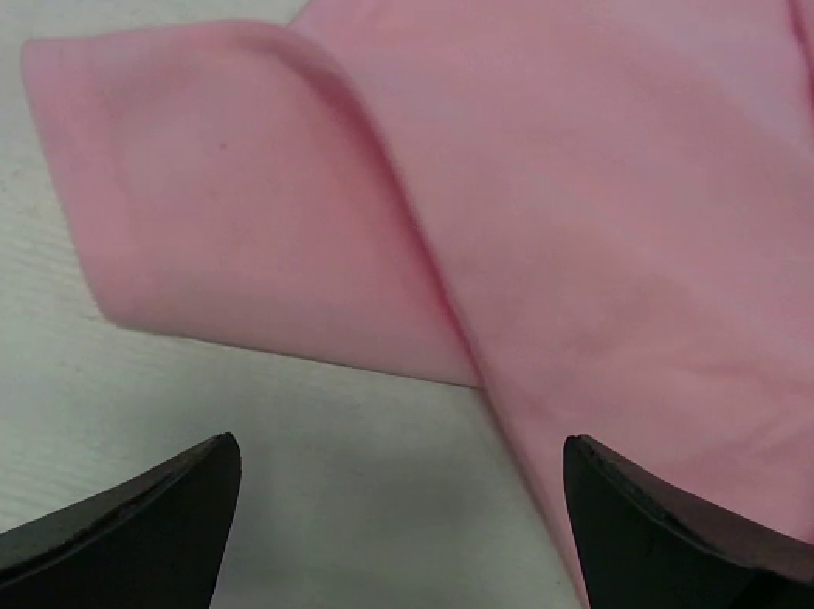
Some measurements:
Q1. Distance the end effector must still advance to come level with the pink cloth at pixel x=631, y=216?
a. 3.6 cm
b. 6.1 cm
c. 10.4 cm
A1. c

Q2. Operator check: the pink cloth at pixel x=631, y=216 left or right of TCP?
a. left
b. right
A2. b

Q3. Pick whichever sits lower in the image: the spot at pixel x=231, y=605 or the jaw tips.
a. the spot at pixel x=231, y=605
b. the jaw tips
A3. a

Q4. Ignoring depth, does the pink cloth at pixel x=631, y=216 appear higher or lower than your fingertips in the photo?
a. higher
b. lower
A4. a

